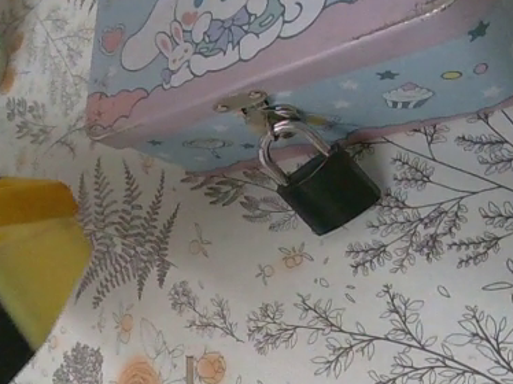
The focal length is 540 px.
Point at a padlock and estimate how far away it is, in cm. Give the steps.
Position in the image: (329, 189)
Opposite edges: (271, 129), (354, 217)
Span in the image = sqrt((354 - 271)^2 + (217 - 129)^2) = 121 px
Physical span: about 4.8 cm
Depth = focal length * physical span / span in the image = 540 * 4.8 / 121 = 21.4 cm
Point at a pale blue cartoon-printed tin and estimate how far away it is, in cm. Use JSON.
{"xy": [382, 25], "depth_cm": 15.0}
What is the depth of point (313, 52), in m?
0.17
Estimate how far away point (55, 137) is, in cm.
42.8
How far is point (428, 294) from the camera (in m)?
0.20
